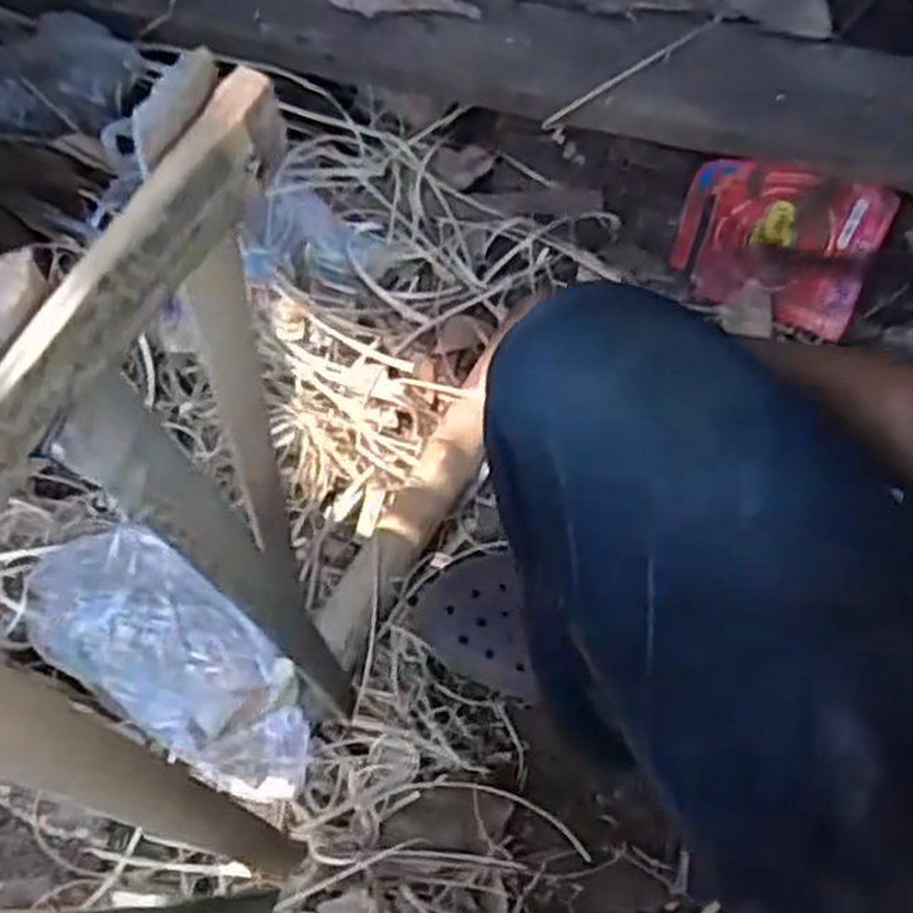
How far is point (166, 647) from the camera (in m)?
0.731
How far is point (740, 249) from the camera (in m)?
0.908
